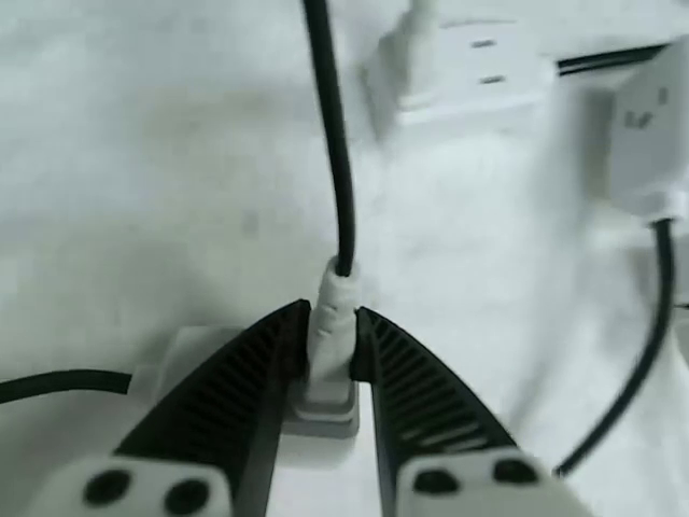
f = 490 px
### Order the white two-prong plug @ x=324, y=394 and the spot at x=517, y=107 by distance to the camera: which is closest?
the white two-prong plug @ x=324, y=394

### Give the depth of the white outlet socket @ x=474, y=64 relative to the camera. Give it in millimeters.
162 millimeters

### Need to know the nearer one: the spot at x=48, y=316 or the spot at x=383, y=452.
the spot at x=383, y=452

### what's the real distance the white outlet socket @ x=474, y=64 to the white two-prong plug @ x=324, y=394
Give it in millimeters.
116 millimeters

### Quick one: depth of the spot at x=60, y=238 in millimeters?
148 millimeters

### I'd like to know the distance between the spot at x=383, y=452 and the spot at x=630, y=495. Give it in millimeters.
101 millimeters

### i need the depth for the spot at x=630, y=495
Give it in millimeters.
144 millimeters

### Tell me how far into the scene the spot at x=50, y=169 sits, measured from the camera. Give it in millimeters.
152 millimeters

